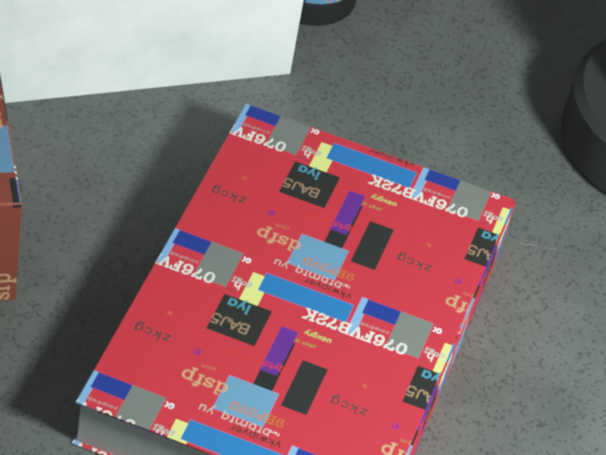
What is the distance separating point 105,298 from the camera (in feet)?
3.262

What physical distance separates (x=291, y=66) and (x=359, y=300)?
6.79 inches

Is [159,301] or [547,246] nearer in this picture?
[159,301]

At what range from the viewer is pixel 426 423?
3.174 feet

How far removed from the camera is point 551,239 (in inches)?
41.57

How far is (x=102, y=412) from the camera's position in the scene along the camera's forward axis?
3.005 feet

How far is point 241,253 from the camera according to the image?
0.984 m

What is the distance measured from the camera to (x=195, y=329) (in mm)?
952

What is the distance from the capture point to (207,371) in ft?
3.075

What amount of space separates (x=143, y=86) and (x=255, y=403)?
0.217m

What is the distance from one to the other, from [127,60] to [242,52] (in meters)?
0.057

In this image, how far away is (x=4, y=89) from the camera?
1060 mm

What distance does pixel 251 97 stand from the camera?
3.584 ft

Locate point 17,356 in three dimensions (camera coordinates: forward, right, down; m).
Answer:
(0.966, -0.123, 0.056)

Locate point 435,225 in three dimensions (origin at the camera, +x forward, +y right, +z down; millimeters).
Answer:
(1011, 60, -1)

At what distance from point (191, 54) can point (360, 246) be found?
145 mm

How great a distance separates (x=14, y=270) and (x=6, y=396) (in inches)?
2.25

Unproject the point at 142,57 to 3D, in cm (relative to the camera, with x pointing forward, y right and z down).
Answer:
(107.0, -7.7, -8.1)

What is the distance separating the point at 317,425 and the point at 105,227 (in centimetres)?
15.9
